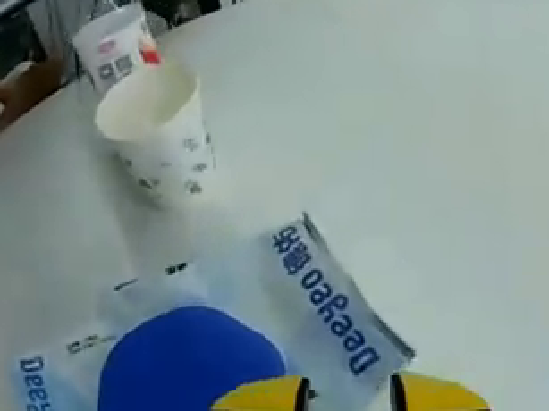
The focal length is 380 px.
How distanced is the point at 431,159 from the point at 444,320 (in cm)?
12.0

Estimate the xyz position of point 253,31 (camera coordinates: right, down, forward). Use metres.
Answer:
(-0.031, -0.204, 0.414)

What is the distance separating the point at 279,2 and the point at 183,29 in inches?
5.24

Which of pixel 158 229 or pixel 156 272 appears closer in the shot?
pixel 156 272

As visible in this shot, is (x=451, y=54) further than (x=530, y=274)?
Yes

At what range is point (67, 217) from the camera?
0.916ft

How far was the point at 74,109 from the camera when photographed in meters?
0.38

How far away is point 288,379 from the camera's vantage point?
0.10 m

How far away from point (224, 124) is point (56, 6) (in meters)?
1.60

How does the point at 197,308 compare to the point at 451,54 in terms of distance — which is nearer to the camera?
the point at 197,308

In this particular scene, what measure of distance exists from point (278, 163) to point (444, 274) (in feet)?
0.45

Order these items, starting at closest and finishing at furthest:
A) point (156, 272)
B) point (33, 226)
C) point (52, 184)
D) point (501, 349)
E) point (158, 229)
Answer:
point (501, 349) → point (156, 272) → point (158, 229) → point (33, 226) → point (52, 184)

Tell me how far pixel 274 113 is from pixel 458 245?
0.18 meters

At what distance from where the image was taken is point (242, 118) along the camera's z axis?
1.021 ft

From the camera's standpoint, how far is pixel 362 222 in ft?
0.75

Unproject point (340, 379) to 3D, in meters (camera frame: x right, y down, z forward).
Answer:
(0.029, 0.083, 0.165)

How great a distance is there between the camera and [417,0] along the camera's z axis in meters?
0.42

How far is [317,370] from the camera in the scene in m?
0.17

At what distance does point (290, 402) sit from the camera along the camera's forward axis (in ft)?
0.29

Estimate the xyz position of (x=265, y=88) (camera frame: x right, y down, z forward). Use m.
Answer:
(-0.010, -0.106, 0.334)

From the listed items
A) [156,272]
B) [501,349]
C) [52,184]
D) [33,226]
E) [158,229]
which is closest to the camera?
[501,349]

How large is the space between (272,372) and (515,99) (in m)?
0.30

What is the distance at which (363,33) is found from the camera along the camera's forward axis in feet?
1.23
